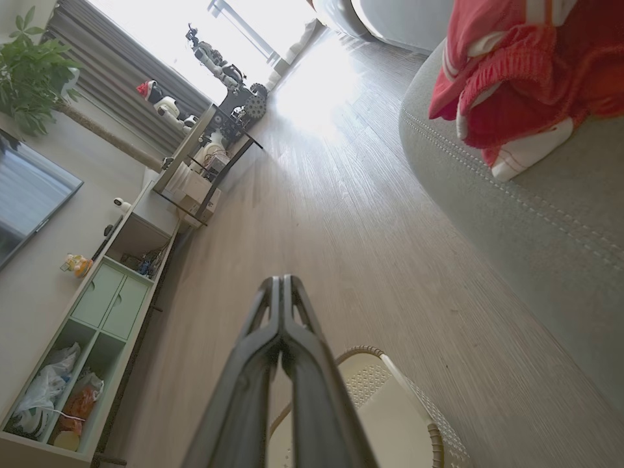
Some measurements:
**Question:** Which sits further from the lens, the point at (25,432) or the point at (111,175)?
**Answer:** The point at (111,175)

**Question:** Which sits further from the lens, the point at (164,234) or the point at (290,174)?
**Answer:** The point at (164,234)

**Question:** the depth at the point at (67,448)? Round it.
**Answer:** 1.2 m

**Question:** Find the real distance, not the image one, between the point at (67,448) and the point at (111,175). Round it.
**Answer:** 2.2 m

**Question:** What distance is the point at (47,372) from the camera at? Round it.
**Answer:** 1.3 m

**Question:** How far does the camera sit from the point at (62,384)? Round it.
**Answer:** 1.3 m

